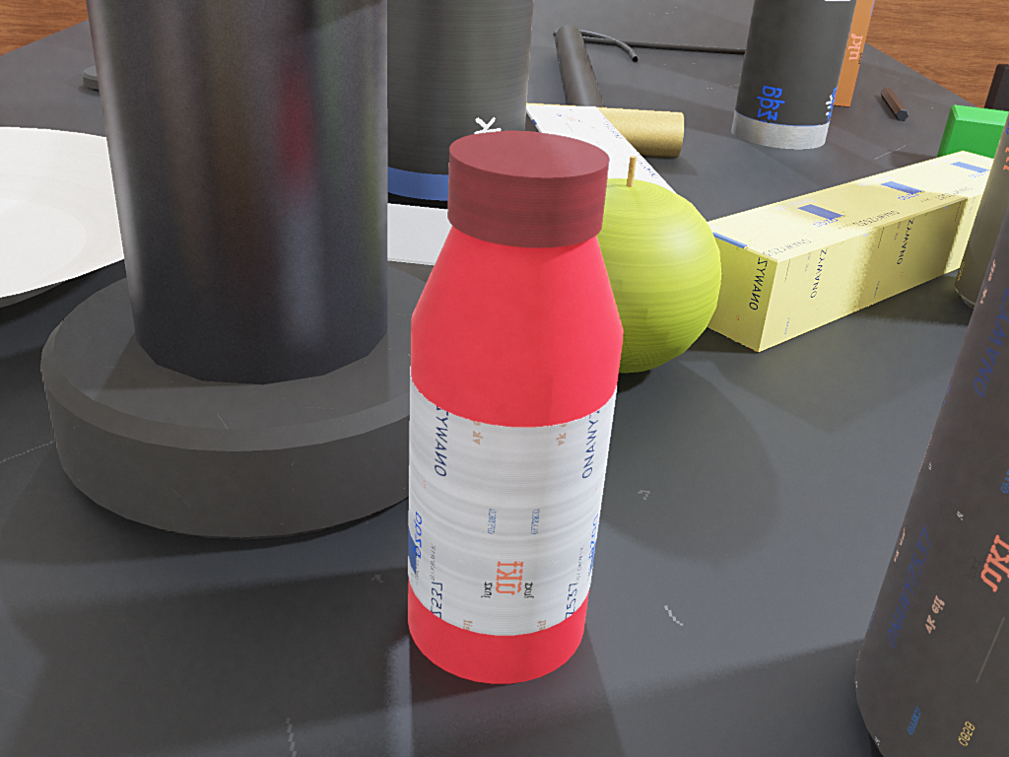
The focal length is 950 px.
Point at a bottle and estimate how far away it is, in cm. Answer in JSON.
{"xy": [510, 408], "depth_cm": 17.9}
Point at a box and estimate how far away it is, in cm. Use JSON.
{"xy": [842, 247], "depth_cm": 37.4}
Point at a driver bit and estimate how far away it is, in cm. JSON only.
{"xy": [895, 103], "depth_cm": 73.2}
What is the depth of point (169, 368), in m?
0.26
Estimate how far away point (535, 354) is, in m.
0.17
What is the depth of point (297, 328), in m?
0.25
